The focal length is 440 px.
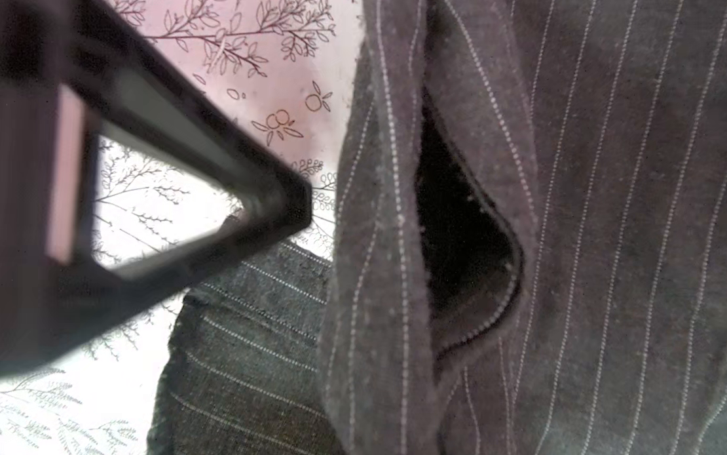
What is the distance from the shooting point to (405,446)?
7.8 cm

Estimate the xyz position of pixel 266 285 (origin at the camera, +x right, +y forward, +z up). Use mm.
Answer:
(-35, 174, -20)

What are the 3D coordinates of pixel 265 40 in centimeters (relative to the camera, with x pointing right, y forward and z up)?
(-3.5, 16.0, 6.4)

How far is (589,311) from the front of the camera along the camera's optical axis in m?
0.140

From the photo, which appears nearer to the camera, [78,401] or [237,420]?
[237,420]

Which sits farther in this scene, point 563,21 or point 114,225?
point 114,225

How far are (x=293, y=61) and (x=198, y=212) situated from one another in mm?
65

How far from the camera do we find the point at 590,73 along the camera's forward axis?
13.1cm

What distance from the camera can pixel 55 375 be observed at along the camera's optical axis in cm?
20.3

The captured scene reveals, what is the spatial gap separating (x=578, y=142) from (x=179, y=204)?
0.147 m

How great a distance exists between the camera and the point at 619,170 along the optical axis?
133 millimetres

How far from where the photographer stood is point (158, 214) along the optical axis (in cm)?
18.1

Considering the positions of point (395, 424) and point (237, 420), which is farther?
point (237, 420)

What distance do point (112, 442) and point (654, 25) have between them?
0.821ft

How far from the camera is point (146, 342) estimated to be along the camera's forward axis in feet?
0.625

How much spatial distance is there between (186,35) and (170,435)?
0.470ft

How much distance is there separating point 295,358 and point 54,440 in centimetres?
11.5

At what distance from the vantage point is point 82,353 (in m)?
0.198

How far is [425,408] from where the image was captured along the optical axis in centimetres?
8.2

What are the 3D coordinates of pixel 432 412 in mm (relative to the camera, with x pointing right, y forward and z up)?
(13, 82, -31)

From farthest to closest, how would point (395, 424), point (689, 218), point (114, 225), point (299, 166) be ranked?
point (114, 225) > point (299, 166) > point (689, 218) > point (395, 424)

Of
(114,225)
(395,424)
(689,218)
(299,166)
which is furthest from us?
(114,225)

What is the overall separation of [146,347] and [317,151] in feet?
0.336
